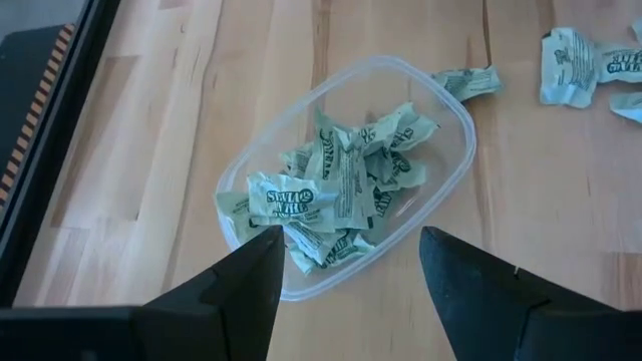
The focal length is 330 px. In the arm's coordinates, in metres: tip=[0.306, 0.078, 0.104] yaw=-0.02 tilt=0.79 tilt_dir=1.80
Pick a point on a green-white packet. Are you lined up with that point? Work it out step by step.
Green-white packet: pixel (569, 69)
Spot straight below the gripper: (380, 279)
Offset right in the picture ≈ 0.129 m
Offset up in the picture ≈ 0.122 m
Picture right, in the arm's axes = (cos(yaw), sin(yaw)) = (cos(-0.02), sin(-0.02)) = (1.000, -0.020)
Picture up, in the arm's axes = (-sin(yaw), cos(yaw)) = (0.020, 1.000)
Move = offset right · picture right + offset up · picture up = 0.129 · (1.000, -0.020) + 0.122 · (0.020, 1.000) = (0.131, 0.119) m
Target = tip + move = (0.306, 0.078) + (0.131, 0.119) = (0.437, 0.197) m
Distance to move = √(0.131² + 0.119²) = 0.177 m
Lined up (within 0.02 m)? 0.177 ≥ 0.02, so no
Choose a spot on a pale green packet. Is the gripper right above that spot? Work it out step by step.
Pale green packet: pixel (625, 103)
Spot straight below the gripper: (380, 279)
Offset right in the picture ≈ 0.154 m
Offset up in the picture ≈ 0.096 m
Picture right, in the arm's axes = (cos(yaw), sin(yaw)) = (cos(-0.02), sin(-0.02)) = (1.000, -0.020)
Picture up, in the arm's axes = (-sin(yaw), cos(yaw)) = (0.020, 1.000)
Move = offset right · picture right + offset up · picture up = 0.154 · (1.000, -0.020) + 0.096 · (0.020, 1.000) = (0.156, 0.093) m
Target = tip + move = (0.306, 0.078) + (0.156, 0.093) = (0.462, 0.171) m
Distance to move = √(0.156² + 0.093²) = 0.182 m
Lined up (within 0.02 m)? 0.182 ≥ 0.02, so no
